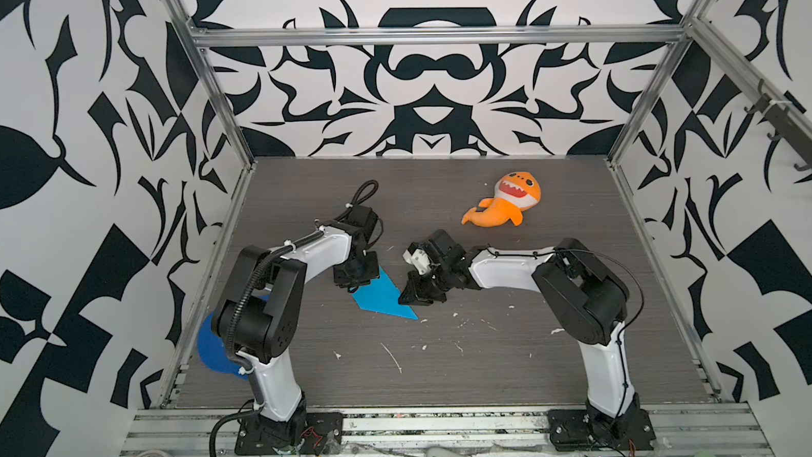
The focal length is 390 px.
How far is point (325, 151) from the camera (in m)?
1.27
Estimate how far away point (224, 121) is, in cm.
113.0
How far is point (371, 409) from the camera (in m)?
0.80
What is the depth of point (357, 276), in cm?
85.3
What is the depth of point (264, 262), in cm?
54.2
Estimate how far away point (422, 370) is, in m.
0.84
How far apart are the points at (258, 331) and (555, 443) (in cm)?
60.8
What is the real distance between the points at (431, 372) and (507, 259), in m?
0.35
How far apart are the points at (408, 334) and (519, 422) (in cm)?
28.4
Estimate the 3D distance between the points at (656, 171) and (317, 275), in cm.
98.3
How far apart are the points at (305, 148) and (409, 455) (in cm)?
90.5
